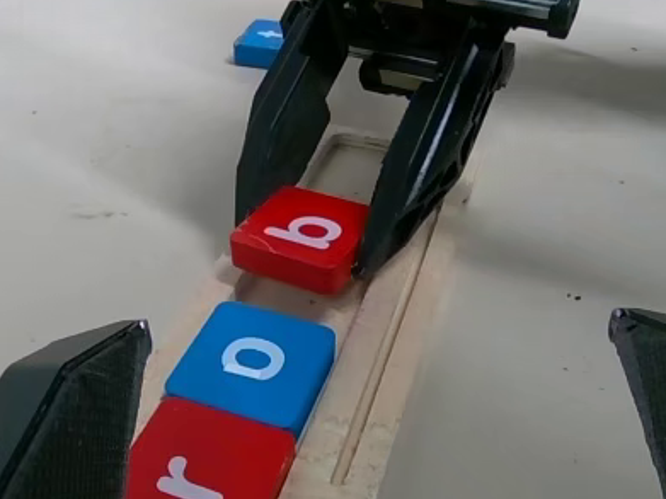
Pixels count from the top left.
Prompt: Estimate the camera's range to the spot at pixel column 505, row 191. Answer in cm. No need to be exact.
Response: 19

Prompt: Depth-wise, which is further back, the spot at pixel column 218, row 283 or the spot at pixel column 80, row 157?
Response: spot at pixel column 80, row 157

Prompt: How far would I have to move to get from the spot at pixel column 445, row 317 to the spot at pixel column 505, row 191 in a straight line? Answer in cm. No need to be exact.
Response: 5

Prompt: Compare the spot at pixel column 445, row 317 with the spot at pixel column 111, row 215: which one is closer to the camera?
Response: spot at pixel column 445, row 317

